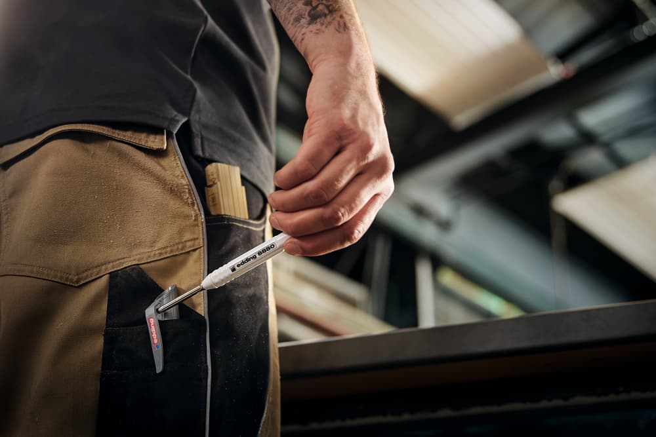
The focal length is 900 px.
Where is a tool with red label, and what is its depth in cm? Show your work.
Pixel: (208, 282)
Edge pixels: (148, 331), (283, 232)
Size in the image = √((283 − 148)² + (331 − 232)²) = 167 px
Physical size ≈ 12.1 cm
Distance = focal length × physical size ÷ size in the image = 900 × 12.1 ÷ 167 = 65.2 cm
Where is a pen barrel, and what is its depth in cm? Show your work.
Pixel: (245, 262)
Edge pixels: (201, 286), (288, 237)
Size in the image = √((288 − 201)² + (286 − 237)²) = 100 px
Physical size ≈ 7.3 cm
Distance = focal length × physical size ÷ size in the image = 900 × 7.3 ÷ 100 = 65.7 cm
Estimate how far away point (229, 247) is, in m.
0.69
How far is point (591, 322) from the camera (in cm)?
81.8
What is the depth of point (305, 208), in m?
0.62
